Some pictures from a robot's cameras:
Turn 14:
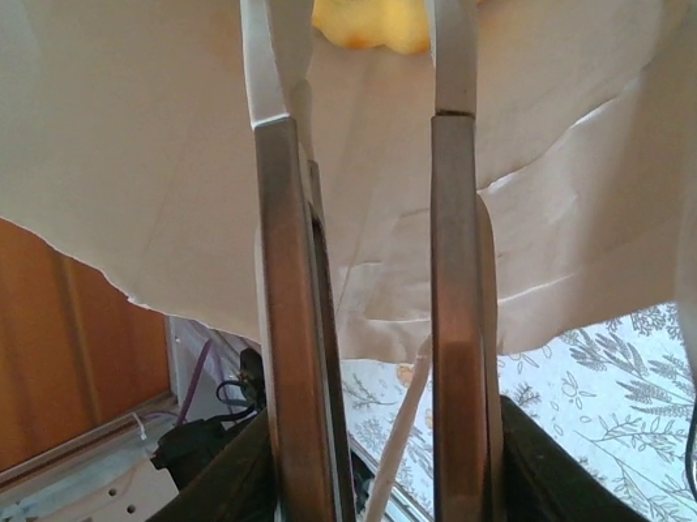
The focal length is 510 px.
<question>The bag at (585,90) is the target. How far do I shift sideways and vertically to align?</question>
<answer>8.9 centimeters right / 3.4 centimeters up.</answer>
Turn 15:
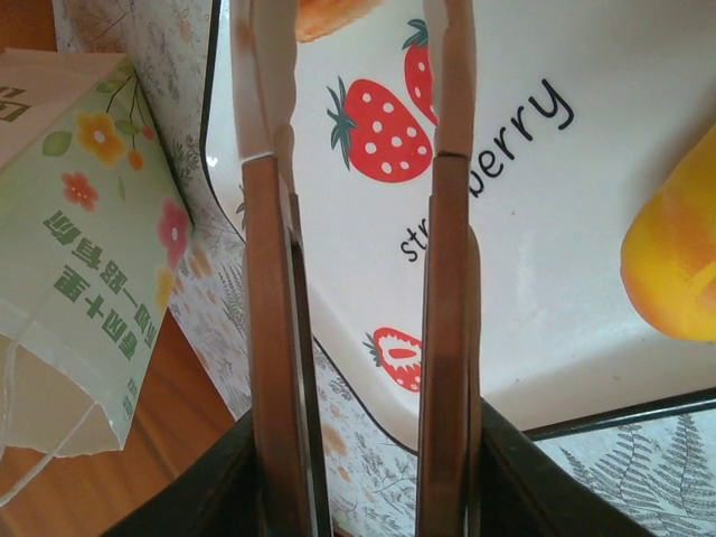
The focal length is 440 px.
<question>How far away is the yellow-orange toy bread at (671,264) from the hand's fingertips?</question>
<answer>8.2 centimeters.</answer>
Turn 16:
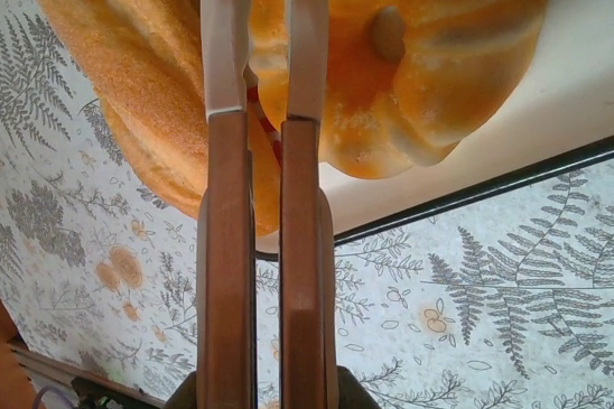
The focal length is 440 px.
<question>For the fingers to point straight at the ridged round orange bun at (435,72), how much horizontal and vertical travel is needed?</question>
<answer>4.6 centimeters right / 6.0 centimeters up.</answer>
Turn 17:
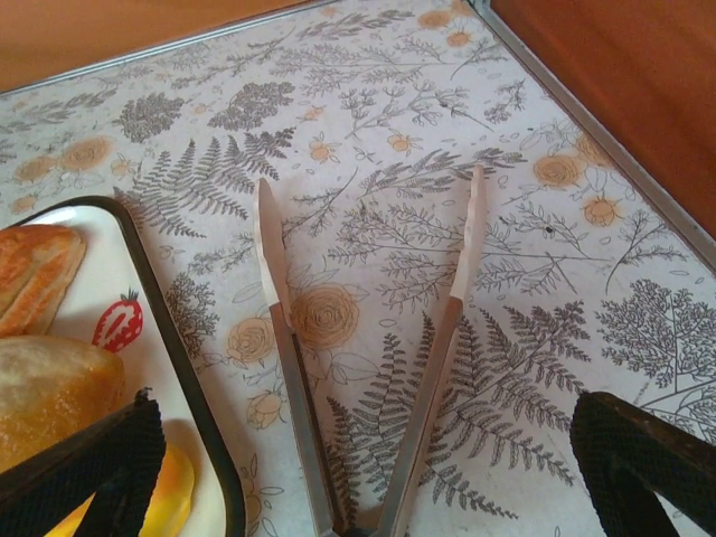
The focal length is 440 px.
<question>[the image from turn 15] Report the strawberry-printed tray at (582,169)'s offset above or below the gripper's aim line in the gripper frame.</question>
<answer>3.8 centimeters up.</answer>
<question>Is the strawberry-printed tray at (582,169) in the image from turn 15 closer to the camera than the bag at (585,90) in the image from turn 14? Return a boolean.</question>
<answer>True</answer>
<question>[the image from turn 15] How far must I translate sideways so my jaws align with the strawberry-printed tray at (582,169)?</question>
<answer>7.0 centimeters right.</answer>
